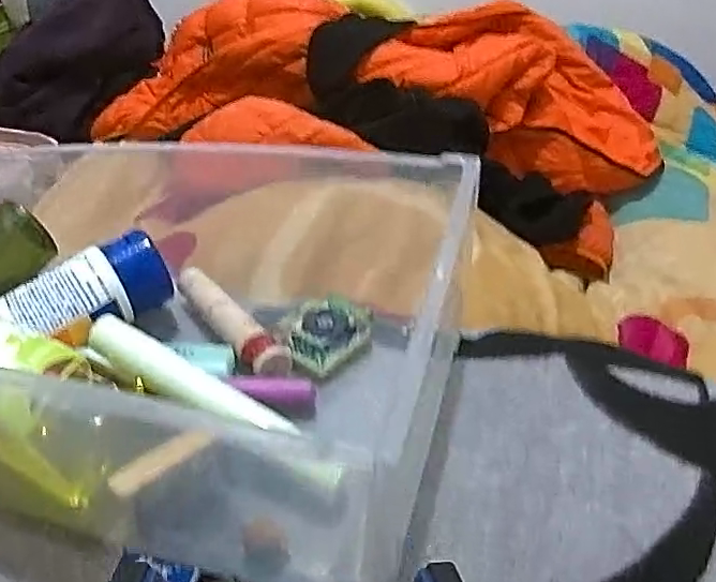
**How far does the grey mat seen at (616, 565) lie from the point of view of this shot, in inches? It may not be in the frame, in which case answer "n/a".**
7.3 in

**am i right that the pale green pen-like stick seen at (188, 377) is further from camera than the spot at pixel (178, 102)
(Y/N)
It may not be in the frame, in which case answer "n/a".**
N

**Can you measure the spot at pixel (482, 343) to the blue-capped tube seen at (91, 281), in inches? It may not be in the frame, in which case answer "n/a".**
6.5 in

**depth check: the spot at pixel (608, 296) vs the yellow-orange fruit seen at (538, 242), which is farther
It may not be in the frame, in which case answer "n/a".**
n/a

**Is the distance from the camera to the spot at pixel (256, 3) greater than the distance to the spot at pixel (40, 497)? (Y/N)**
Y

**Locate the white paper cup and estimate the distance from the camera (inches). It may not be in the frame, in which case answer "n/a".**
n/a

